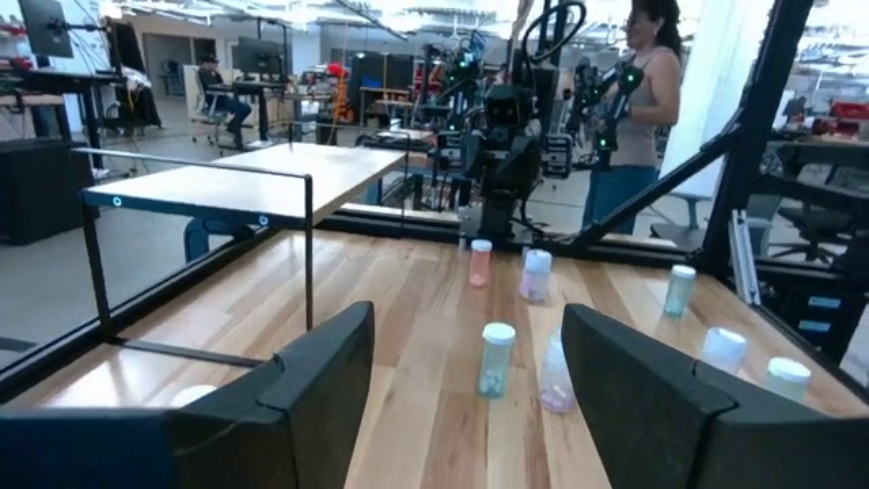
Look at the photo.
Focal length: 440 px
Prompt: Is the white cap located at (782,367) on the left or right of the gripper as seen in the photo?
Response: right

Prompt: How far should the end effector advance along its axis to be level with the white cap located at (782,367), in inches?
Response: 8.0 in

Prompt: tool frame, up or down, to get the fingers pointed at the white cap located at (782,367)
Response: down

